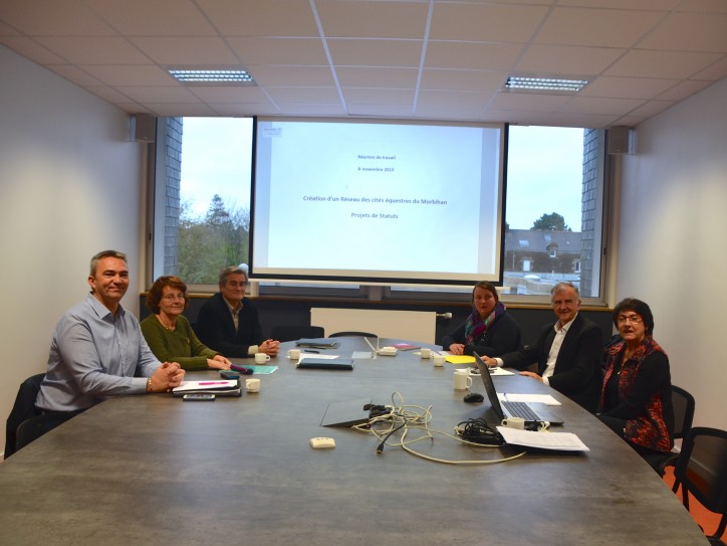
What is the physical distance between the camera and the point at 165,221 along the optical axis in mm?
6548

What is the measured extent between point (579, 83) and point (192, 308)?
14.3 ft

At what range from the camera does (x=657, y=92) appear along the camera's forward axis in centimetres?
451

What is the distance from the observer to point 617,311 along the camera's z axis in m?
3.19

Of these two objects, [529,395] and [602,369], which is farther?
[602,369]

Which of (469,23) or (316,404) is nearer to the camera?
(316,404)

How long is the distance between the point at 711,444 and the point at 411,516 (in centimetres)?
130

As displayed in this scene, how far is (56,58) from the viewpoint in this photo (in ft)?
14.0

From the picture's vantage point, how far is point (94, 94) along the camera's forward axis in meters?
5.24

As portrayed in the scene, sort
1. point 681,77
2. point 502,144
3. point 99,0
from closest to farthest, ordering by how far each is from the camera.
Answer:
point 99,0 → point 681,77 → point 502,144

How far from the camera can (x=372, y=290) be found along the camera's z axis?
6.26 metres

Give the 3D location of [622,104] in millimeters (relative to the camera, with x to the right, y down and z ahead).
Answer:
(2189, -1428, 4891)

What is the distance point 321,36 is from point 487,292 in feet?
7.24

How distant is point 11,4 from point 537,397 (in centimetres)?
357

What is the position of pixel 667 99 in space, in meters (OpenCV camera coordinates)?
(2.47, -1.41, 4.69)

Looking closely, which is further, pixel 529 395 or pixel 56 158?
pixel 56 158

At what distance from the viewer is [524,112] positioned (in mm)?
5307

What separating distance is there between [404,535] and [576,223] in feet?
18.1

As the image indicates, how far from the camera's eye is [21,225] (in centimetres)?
433

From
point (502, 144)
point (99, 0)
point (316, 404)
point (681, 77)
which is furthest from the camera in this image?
point (502, 144)

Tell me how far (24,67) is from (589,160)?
5.29m

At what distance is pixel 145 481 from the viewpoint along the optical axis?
1.71 meters

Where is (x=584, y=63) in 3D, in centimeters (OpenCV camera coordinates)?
(152, -144, 398)
